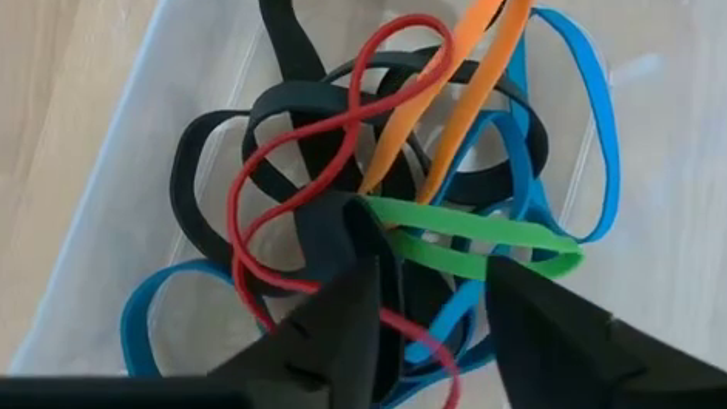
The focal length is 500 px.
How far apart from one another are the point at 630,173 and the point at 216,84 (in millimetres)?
145

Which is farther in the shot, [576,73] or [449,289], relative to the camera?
[576,73]

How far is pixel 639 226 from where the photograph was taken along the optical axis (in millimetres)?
173

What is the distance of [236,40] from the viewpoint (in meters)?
0.161

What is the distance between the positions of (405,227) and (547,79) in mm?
80

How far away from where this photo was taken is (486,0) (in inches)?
4.67

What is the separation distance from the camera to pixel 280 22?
0.501ft

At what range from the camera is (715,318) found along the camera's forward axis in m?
0.174

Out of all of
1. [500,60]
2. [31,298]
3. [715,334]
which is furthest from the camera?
[715,334]

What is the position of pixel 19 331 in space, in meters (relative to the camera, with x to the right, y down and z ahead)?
(-0.103, 0.038, 0.153)

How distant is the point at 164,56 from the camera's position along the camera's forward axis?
159mm

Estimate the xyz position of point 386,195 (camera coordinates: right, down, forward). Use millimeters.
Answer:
(6, -3, 138)

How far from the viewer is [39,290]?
154 mm

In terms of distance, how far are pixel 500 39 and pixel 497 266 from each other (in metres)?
0.064

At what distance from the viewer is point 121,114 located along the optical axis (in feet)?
0.517

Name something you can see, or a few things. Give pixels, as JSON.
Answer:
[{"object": "green band", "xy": [480, 247]}]

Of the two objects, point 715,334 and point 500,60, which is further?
point 715,334

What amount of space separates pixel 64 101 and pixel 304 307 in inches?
4.85
